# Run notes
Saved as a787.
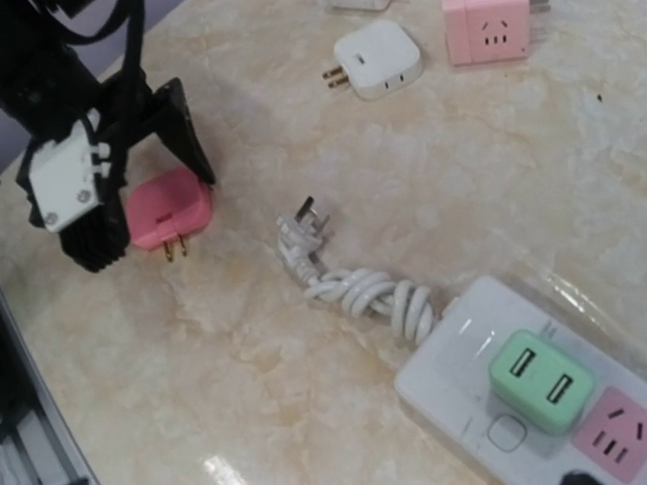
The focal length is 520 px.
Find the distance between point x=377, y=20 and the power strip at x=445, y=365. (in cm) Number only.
30.8
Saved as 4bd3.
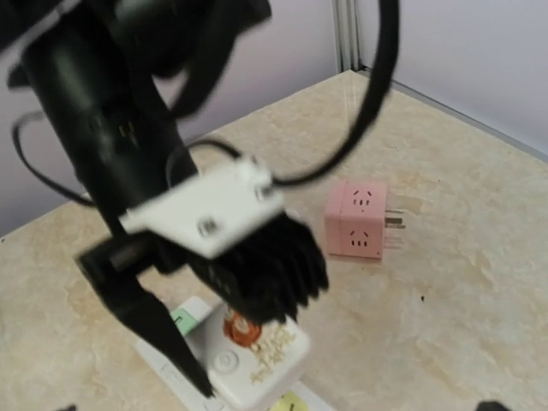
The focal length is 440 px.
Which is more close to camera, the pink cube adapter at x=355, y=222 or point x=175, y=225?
point x=175, y=225
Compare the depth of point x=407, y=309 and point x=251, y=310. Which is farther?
point x=407, y=309
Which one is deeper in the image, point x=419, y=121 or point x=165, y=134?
point x=419, y=121
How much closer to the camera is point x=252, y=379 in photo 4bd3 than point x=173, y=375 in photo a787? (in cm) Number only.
11.1
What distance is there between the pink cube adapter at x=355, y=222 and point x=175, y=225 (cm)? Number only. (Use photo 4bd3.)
29.0
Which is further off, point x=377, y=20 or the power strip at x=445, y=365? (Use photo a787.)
point x=377, y=20
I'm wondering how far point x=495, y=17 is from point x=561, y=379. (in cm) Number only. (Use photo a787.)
25.0
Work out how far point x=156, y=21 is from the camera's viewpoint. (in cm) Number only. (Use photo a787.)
57.0
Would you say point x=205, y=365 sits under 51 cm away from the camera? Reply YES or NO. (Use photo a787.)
YES
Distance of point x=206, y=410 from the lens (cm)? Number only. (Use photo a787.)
31.0
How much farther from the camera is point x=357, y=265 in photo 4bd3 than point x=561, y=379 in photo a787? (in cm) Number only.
25.9
